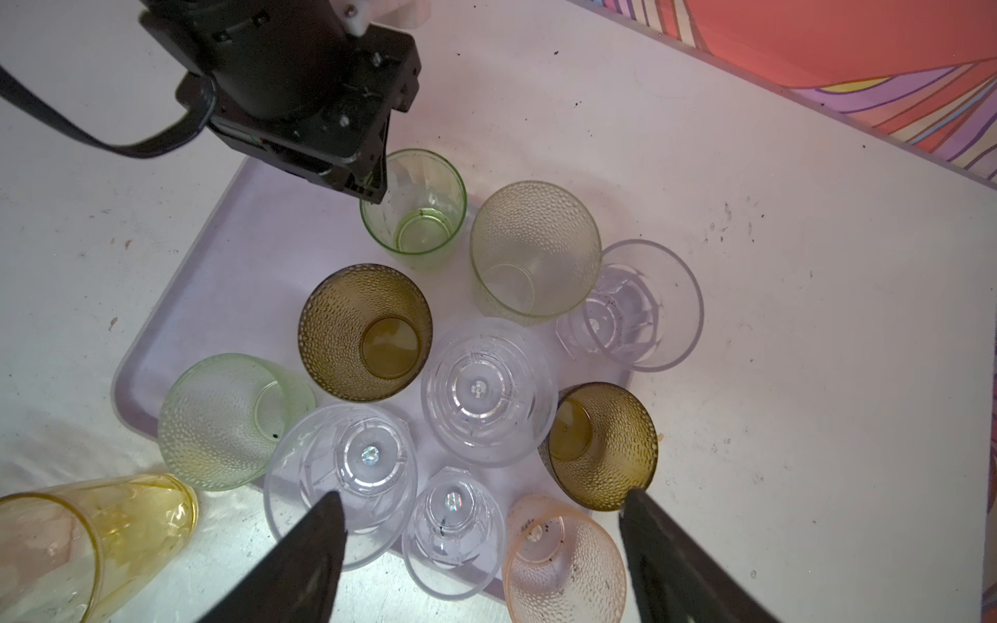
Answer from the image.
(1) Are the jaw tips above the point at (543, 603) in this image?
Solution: yes
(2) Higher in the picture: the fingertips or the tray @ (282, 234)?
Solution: the tray @ (282, 234)
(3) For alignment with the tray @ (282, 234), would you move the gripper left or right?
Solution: left
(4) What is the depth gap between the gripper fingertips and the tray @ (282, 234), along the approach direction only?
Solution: 0.242 m
